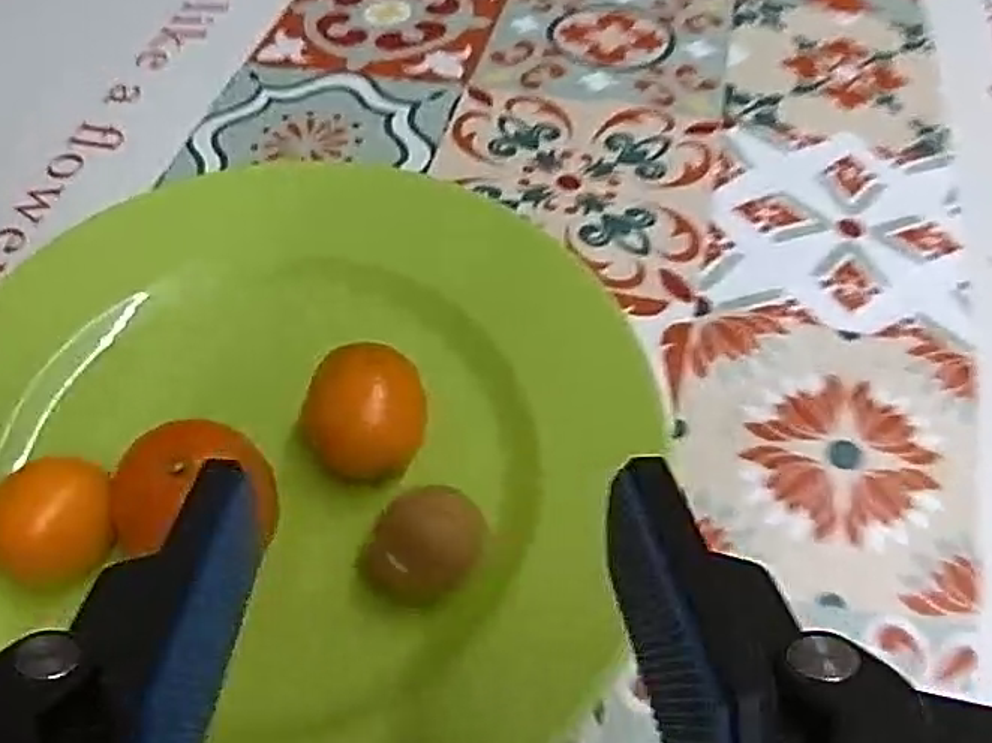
Can you estimate how wide the small orange at (364, 408) actually is? Roughly is fine.
0.03 metres.

If I'm looking through this camera, how far away is the brown round fruit at (423, 544)? Roughly is fine.
0.20 metres.

please estimate depth for the plate
Roughly is fine.
0.19 metres.

Depth comparison between the small orange at (364, 408) and the patterned runner: which is farther?
The patterned runner.

what is distance between the plate at (364, 725) and the patterned runner at (631, 2)
Roughly is fine.
0.31 metres.

